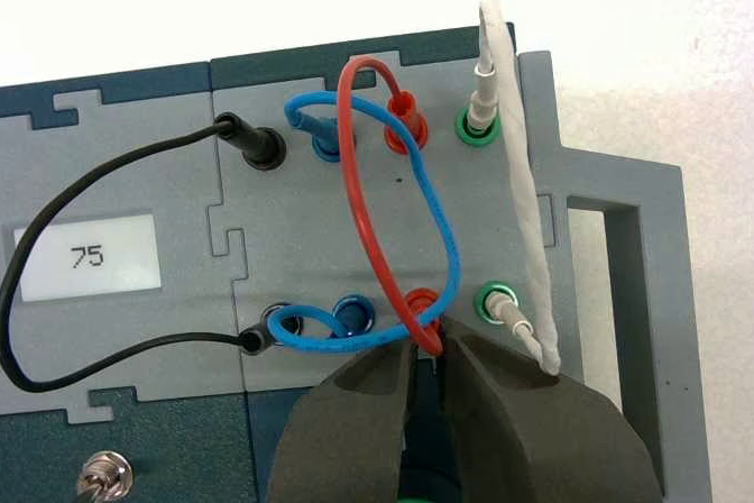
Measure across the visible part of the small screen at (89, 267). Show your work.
Actual span ≈ 2.5 cm
Edges: (84, 221), (92, 294)
Span in the image = √((92 - 84)² + (294 - 221)²) = 73 px
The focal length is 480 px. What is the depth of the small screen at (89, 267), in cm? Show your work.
Distance = focal length × actual span / span in the image = 480 × 2.5 / 73 = 16.4 cm
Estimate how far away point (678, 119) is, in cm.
23.1
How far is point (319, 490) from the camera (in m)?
0.069
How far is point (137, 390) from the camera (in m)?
0.163
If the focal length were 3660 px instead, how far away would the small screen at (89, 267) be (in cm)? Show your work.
Distance = focal length × actual span / span in the image = 3660 × 2.5 / 73 = 125.3 cm
